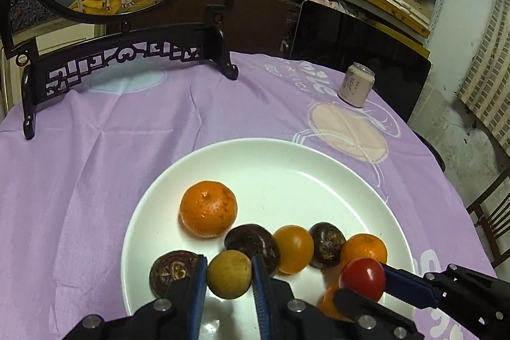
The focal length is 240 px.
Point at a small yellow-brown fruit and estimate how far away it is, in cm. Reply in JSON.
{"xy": [229, 274], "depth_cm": 10.9}
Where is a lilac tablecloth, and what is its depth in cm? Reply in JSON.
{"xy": [75, 157], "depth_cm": 22.7}
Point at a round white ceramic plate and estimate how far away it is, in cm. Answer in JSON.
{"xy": [305, 173], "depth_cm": 24.3}
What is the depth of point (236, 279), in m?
0.11
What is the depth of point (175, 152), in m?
0.26
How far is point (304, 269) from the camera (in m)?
0.19
